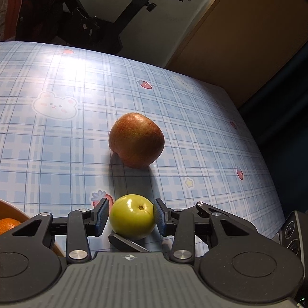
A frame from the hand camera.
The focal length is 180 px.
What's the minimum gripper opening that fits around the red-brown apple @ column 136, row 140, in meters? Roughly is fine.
0.06

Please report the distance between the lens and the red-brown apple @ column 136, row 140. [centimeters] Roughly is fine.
18

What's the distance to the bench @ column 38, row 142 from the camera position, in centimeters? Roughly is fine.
19

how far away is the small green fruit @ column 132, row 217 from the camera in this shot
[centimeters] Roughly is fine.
14

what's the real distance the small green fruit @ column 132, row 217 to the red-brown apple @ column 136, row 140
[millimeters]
80

